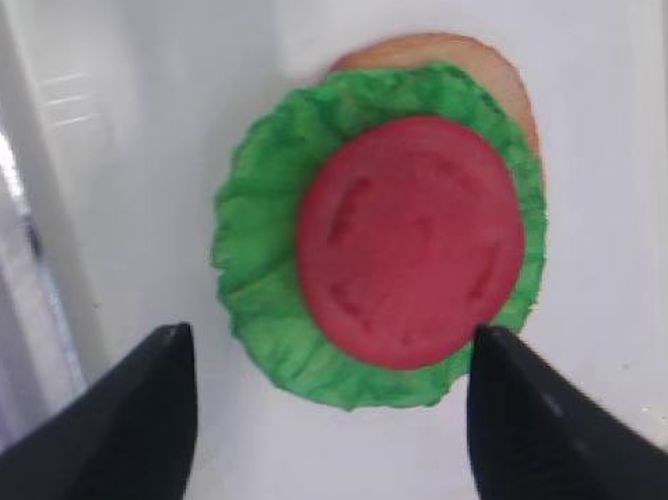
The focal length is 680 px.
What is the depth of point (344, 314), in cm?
20.5
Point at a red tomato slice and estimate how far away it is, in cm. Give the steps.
Pixel: (412, 235)
Endpoints: (372, 130), (447, 355)
Apparent size = sqrt((447 - 372)^2 + (355 - 130)^2) = 237 px
True size ≈ 7.4 cm
Depth = focal length * true size / apparent size = 680 * 7.4 / 237 = 21.2 cm
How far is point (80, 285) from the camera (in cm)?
21.0
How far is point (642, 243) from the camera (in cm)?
29.0
